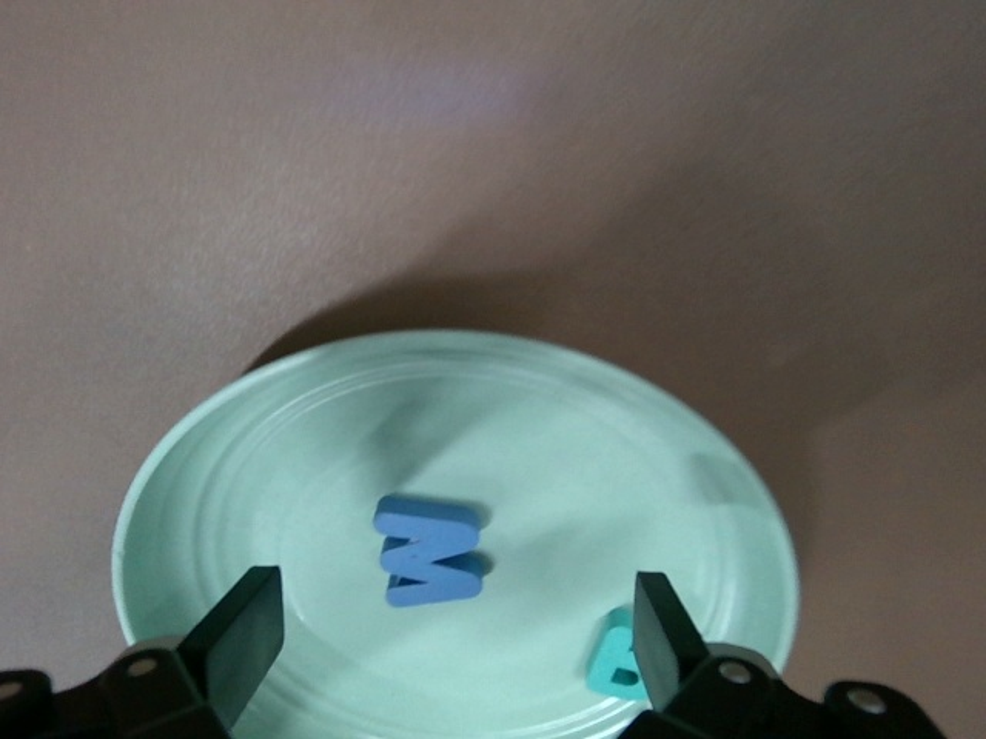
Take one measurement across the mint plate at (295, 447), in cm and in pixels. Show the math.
Real span ≈ 18.0 cm
Opposite edges: (114, 535), (788, 535)
Span in pixels = 788 - 114 = 674 px
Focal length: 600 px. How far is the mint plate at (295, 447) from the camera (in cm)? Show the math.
Distance from the camera = focal length * real span / span in pixels = 600 * 18.0 / 674 = 16.0 cm
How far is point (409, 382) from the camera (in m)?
0.163
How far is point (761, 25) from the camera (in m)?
0.130
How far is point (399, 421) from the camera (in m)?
0.171
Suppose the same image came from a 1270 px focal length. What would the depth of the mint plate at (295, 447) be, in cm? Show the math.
Distance from the camera = focal length * real span / span in pixels = 1270 * 18.0 / 674 = 33.9 cm
